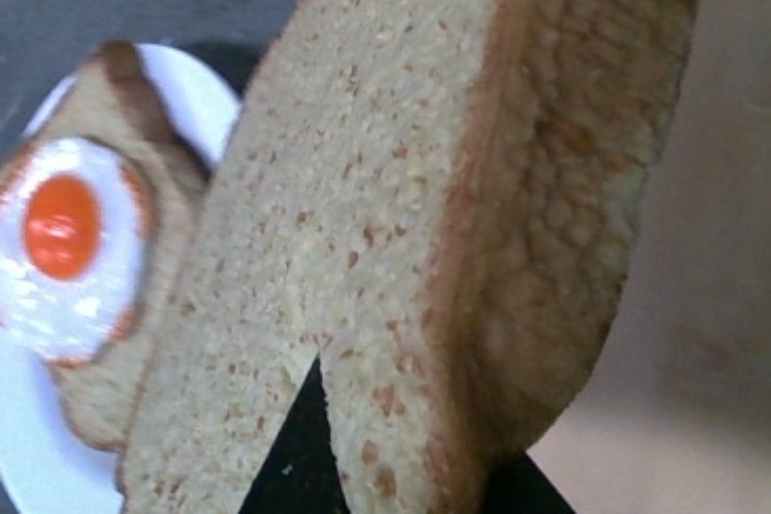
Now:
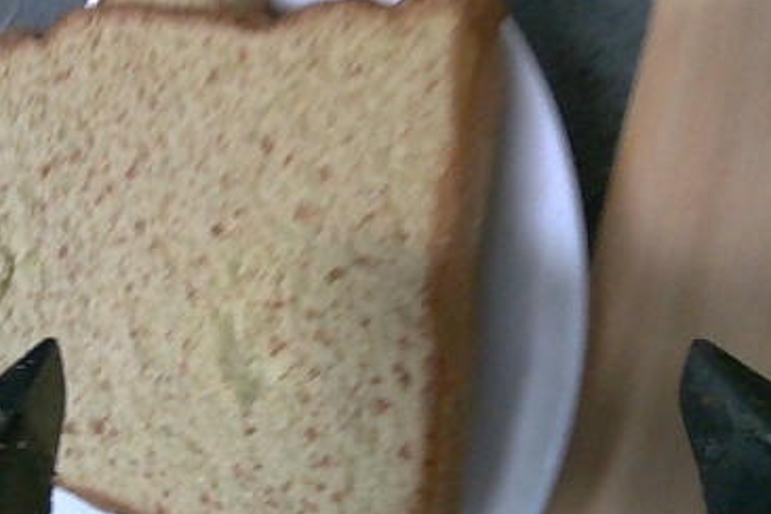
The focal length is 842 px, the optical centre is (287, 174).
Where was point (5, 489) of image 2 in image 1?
on the gripper
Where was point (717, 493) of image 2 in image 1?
on the gripper
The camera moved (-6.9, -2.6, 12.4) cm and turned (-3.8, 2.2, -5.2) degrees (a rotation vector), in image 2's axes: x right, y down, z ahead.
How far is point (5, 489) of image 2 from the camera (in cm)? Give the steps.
Match in image 1: it moves with the camera, so can't triangulate
Estimated depth ≈ 8.4 cm
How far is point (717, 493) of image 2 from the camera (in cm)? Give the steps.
Match in image 1: it moves with the camera, so can't triangulate
Estimated depth ≈ 9.4 cm
